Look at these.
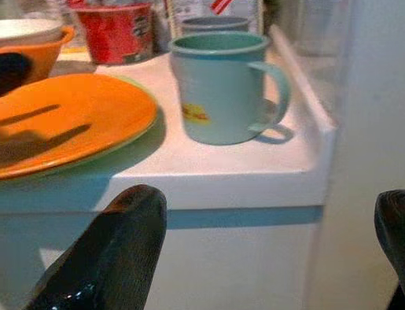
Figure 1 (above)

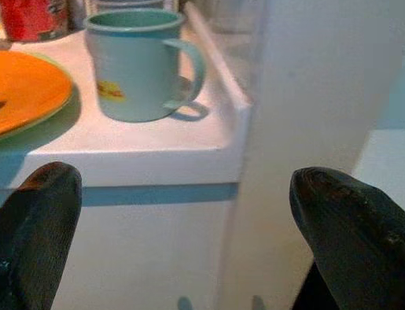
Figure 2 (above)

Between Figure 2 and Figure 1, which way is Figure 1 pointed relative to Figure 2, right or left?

Left.

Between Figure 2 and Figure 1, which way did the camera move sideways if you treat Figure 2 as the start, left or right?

Left.

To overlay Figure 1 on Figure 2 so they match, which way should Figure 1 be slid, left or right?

Left.

